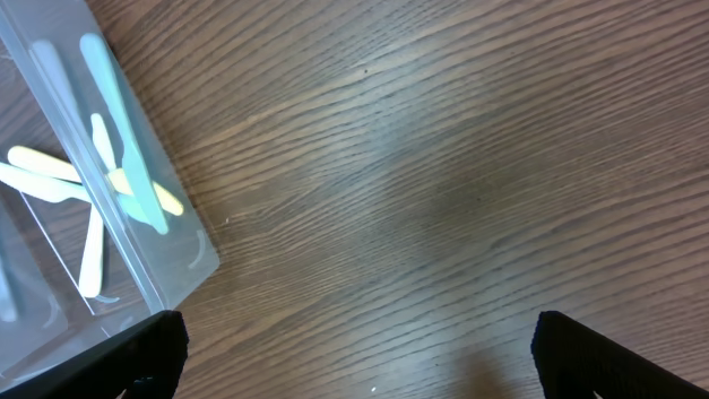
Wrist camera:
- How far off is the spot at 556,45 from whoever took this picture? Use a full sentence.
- The distance from the camera to the spot at 556,45 is 25.0 centimeters.
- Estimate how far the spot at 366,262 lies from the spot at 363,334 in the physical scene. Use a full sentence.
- The 3D distance between the spot at 363,334 and the spot at 366,262 comes to 6.6 centimeters.
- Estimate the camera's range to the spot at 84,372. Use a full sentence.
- Seen from the camera, the spot at 84,372 lies at a depth of 6.3 centimeters.
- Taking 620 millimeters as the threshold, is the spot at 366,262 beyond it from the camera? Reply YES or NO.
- NO
